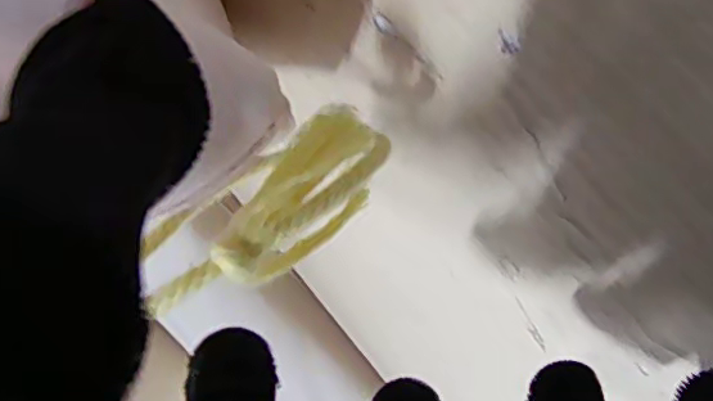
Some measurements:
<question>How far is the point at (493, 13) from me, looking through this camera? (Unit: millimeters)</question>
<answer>134 mm</answer>
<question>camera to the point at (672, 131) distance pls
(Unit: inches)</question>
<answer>4.4 in</answer>
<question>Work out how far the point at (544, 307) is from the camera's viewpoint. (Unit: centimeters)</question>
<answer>19.7 cm</answer>
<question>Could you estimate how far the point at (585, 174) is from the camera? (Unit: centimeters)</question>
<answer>14.1 cm</answer>
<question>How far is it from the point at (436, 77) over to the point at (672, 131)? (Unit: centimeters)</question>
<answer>6.9 cm</answer>
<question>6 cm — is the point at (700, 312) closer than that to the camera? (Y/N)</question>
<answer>N</answer>
